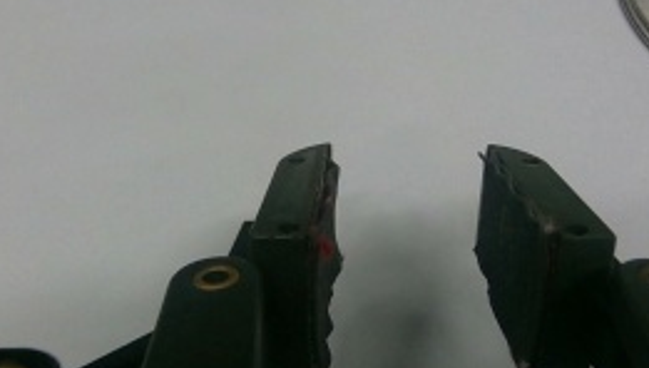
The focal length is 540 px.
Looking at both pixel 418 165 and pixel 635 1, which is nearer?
pixel 418 165

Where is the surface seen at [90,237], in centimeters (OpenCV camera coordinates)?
(-5.9, 1.4, 14.1)

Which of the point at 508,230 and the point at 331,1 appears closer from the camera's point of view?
the point at 508,230

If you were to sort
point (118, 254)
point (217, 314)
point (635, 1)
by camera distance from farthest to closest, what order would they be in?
1. point (635, 1)
2. point (118, 254)
3. point (217, 314)

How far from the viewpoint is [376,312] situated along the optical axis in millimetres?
121

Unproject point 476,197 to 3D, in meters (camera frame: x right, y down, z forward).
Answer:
(0.039, 0.003, 0.136)

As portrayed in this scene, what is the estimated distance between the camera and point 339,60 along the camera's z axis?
172 millimetres

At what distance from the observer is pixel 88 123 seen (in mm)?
166

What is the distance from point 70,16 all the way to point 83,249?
0.341 ft

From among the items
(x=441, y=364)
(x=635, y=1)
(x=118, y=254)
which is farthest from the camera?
(x=635, y=1)

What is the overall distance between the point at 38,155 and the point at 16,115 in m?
0.021

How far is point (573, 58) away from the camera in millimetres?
162

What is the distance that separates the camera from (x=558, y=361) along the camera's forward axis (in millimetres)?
72

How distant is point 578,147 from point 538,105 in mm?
18

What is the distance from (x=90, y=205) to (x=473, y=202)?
3.95 inches

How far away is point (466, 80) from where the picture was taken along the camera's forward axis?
0.161m

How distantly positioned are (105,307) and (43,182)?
0.153ft

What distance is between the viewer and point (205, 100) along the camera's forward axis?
16.7cm

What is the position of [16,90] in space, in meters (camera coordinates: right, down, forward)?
(-0.099, -0.030, 0.178)

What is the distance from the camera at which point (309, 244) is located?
7.4 cm

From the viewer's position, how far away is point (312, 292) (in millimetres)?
75

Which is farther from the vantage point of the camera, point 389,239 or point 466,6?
point 466,6
